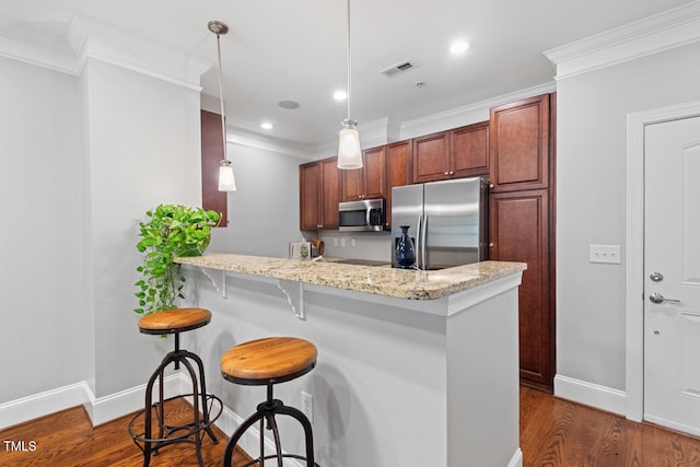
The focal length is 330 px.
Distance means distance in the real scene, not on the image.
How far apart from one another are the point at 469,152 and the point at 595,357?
6.67 feet

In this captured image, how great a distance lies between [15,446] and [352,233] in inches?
147

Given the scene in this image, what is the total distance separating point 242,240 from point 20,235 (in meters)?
2.23

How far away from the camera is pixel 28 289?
7.77ft

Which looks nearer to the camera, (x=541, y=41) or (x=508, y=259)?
(x=541, y=41)

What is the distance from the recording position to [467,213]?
9.60 feet

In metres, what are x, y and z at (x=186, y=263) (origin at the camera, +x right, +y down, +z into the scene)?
(-1.06, 0.19, 2.14)

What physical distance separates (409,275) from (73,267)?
2.67m

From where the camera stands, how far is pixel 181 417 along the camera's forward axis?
235 cm

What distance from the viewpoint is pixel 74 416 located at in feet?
7.81

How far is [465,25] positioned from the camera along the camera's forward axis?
2.21 m

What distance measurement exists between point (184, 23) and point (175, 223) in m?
1.32

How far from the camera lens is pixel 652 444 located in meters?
2.01

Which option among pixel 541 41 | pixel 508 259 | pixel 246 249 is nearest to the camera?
pixel 541 41

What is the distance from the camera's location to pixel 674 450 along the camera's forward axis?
1955 mm

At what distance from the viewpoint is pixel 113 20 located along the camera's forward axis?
2.15m

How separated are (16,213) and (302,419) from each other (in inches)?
100

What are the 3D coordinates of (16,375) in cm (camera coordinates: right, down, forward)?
(-234, 100, 231)

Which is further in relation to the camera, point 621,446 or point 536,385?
point 536,385

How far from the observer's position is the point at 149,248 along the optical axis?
253cm

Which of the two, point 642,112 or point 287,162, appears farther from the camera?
point 287,162

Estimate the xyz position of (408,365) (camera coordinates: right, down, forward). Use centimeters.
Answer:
(22, 50, 124)

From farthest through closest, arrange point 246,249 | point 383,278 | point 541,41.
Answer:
point 246,249 > point 541,41 > point 383,278
